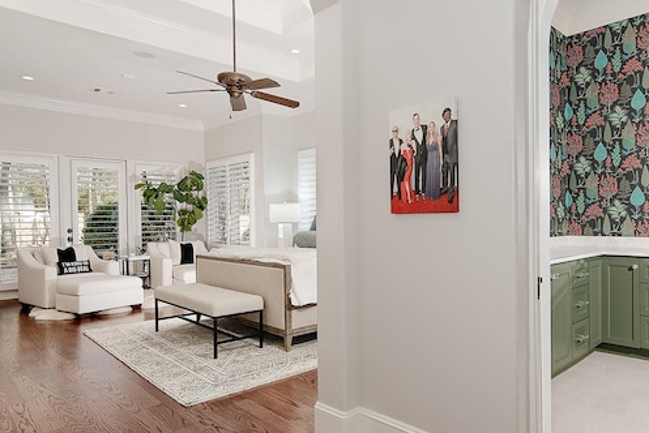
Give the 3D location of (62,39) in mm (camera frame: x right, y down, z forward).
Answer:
(-2633, -1768, 4649)

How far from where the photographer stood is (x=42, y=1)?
414 cm

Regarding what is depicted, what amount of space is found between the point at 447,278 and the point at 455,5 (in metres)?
1.14

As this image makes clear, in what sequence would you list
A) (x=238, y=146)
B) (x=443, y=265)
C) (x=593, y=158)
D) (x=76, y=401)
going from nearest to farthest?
(x=443, y=265), (x=76, y=401), (x=593, y=158), (x=238, y=146)

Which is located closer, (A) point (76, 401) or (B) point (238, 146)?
(A) point (76, 401)

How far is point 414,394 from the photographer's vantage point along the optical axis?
2093 millimetres

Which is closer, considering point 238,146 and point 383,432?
point 383,432

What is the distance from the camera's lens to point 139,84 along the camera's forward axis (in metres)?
6.30

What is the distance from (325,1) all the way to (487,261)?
147 cm

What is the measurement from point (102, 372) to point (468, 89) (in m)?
3.25

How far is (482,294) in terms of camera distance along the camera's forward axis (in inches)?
73.1

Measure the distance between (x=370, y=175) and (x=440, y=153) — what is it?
0.42 m

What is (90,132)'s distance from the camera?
751cm

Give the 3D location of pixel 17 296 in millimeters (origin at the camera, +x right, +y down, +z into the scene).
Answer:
(-4549, 1194, 6734)

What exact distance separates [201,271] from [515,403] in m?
3.97

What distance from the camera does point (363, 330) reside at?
233 cm

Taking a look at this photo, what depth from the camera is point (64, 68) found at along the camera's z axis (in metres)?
5.60

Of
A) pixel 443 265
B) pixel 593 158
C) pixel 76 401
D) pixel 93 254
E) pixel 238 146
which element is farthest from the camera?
pixel 238 146

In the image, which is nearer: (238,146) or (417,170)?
(417,170)

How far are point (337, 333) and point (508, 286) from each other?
0.89 meters

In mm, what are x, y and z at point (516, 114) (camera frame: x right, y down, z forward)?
(728, -387, 1787)

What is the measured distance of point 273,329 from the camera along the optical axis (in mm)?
4109

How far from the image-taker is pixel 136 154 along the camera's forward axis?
8.01 meters
